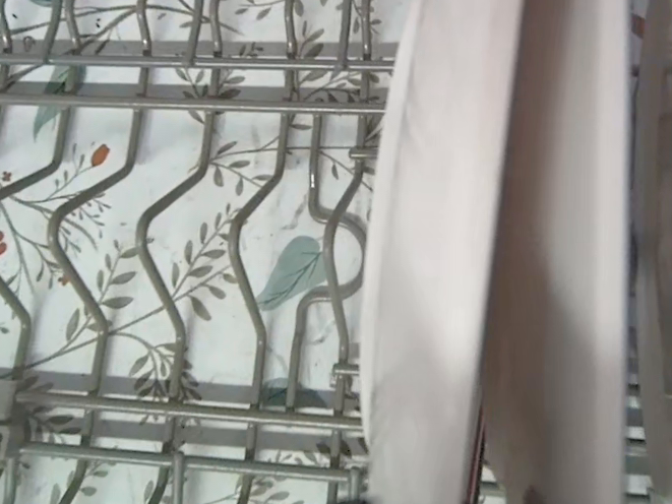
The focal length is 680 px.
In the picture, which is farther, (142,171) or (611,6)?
(142,171)

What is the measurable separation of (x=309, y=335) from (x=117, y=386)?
69 millimetres

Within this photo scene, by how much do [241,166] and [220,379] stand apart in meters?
0.070

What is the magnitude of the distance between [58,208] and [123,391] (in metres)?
0.063

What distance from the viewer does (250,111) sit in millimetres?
255

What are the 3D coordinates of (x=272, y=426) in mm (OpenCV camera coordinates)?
(-19, 52, 241)

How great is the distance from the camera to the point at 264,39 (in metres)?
0.258

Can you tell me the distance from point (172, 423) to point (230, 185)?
0.078 meters

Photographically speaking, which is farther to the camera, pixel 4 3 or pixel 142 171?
pixel 4 3

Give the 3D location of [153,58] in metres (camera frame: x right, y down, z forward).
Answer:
(-0.069, -0.071, 0.264)

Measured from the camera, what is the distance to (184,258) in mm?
255

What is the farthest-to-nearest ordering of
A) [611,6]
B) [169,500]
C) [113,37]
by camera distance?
[113,37], [169,500], [611,6]

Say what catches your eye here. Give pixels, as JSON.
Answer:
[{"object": "end plate", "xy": [441, 194]}]

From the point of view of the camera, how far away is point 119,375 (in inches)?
10.02

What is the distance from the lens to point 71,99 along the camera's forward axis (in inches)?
10.67

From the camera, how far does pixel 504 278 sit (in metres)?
0.087

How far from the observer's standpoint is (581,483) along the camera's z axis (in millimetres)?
76

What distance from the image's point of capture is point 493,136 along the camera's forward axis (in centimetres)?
7.1
